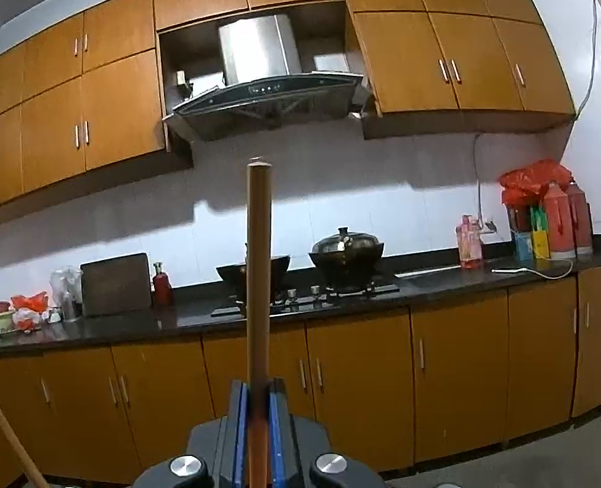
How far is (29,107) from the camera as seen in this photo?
5.034 feet

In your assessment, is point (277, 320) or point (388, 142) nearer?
point (277, 320)

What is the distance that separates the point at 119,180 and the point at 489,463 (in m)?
2.202

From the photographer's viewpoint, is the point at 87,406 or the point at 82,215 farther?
the point at 82,215

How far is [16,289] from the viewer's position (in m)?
1.891

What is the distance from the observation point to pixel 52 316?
1.780 metres

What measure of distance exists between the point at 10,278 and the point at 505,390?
2768mm

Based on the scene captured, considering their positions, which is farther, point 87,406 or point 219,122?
point 219,122

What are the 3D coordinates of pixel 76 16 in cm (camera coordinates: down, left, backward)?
(-129.9, 114.8, -153.6)

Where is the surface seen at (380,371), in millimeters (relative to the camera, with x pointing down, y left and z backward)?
(449, -296, -1298)

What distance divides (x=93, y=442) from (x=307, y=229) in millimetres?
1419

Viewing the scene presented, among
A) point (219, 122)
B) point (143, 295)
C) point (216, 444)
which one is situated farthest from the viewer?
point (143, 295)

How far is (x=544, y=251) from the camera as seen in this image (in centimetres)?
160.5

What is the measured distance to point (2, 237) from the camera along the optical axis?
191.5 cm

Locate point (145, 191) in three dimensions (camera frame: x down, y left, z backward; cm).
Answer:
(-29.8, 81.2, -190.1)

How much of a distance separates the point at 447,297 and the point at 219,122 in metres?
1.208

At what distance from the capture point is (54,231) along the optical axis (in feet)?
6.254

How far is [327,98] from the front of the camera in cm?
159.9

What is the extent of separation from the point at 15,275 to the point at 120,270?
83.6 centimetres

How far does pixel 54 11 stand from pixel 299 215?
6.266 feet

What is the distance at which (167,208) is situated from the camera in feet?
6.211

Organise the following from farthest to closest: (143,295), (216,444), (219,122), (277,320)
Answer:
(143,295) > (219,122) > (277,320) > (216,444)

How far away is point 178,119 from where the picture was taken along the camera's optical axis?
1502mm
